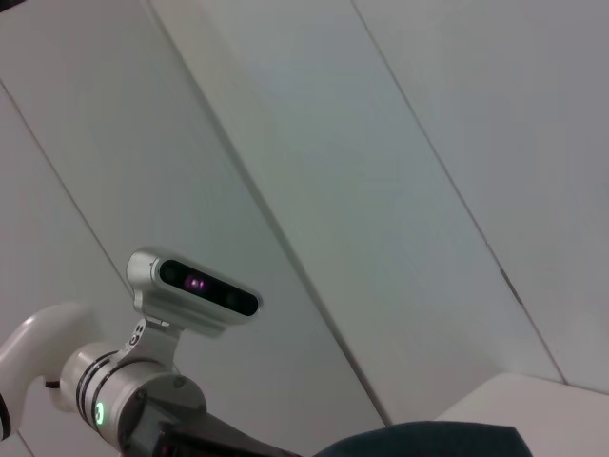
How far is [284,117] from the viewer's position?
2.781ft

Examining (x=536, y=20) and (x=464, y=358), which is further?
(x=464, y=358)

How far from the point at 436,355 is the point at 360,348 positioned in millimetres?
316

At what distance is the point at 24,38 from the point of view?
1188 millimetres

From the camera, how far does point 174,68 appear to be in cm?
122.9

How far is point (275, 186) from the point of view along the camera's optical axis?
105.9 cm

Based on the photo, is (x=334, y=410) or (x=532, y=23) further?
(x=334, y=410)

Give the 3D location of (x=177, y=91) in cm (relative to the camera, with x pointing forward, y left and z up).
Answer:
(122.7, 28.3, 29.4)

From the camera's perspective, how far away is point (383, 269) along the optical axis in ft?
2.78

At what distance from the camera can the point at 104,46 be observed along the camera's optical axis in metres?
1.21

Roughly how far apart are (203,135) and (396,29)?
77.7 cm

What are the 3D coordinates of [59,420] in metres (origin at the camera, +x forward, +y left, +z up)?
(1.154, 0.499, -0.377)

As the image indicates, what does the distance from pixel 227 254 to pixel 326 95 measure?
612 mm

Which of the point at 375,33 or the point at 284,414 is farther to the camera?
the point at 284,414

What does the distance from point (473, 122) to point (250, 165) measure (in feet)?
2.22

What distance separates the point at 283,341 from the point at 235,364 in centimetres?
11.2

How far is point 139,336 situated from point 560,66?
331 millimetres

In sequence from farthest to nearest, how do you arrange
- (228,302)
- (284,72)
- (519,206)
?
(284,72), (519,206), (228,302)

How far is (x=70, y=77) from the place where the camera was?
3.924ft

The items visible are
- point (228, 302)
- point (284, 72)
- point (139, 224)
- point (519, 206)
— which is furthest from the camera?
point (139, 224)

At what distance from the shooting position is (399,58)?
54.1 centimetres

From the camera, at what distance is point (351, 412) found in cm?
127.9

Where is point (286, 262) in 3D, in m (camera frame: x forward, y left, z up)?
(1.262, 0.053, -0.070)
